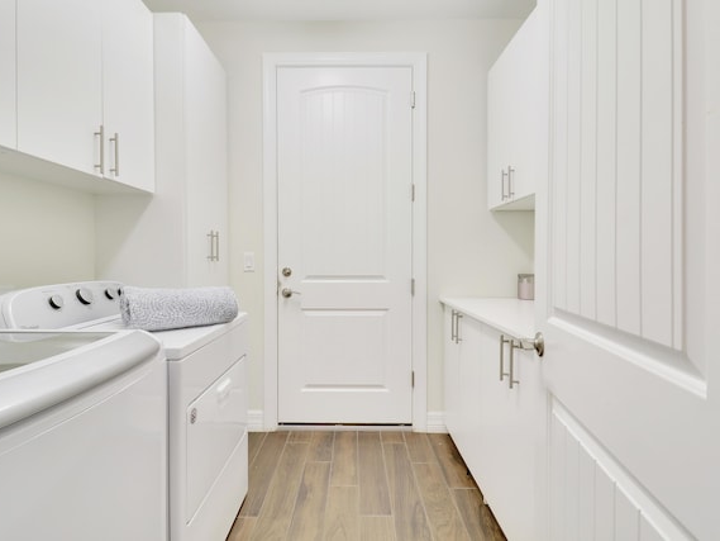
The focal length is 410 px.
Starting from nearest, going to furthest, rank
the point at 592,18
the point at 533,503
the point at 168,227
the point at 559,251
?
the point at 592,18 < the point at 559,251 < the point at 533,503 < the point at 168,227

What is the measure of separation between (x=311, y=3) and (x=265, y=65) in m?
0.44

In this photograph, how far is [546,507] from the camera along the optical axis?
1004mm

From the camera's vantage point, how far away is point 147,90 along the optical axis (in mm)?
1770

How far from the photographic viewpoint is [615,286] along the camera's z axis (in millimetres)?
678

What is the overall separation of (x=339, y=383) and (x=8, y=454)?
6.98ft

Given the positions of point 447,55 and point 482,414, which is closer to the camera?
point 482,414

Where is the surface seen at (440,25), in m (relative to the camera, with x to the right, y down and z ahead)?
(0.49, -1.48, 2.48)

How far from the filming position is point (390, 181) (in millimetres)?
2493

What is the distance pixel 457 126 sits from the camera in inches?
99.1

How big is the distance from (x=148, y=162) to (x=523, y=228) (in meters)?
2.10

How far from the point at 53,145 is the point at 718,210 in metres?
1.55

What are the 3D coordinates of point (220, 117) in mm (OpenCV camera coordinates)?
(-809, -888, 2331)

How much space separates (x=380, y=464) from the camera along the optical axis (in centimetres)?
210

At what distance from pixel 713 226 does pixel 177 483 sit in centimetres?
124

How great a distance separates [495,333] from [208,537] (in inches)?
47.9

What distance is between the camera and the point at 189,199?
6.15 feet

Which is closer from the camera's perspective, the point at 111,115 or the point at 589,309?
the point at 589,309

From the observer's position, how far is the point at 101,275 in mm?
1876

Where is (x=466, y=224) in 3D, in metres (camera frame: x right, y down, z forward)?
(0.65, -0.28, 2.54)

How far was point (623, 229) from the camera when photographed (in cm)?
66

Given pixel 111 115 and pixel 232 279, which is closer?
pixel 111 115

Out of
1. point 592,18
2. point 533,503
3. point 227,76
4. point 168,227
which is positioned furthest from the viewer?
point 227,76
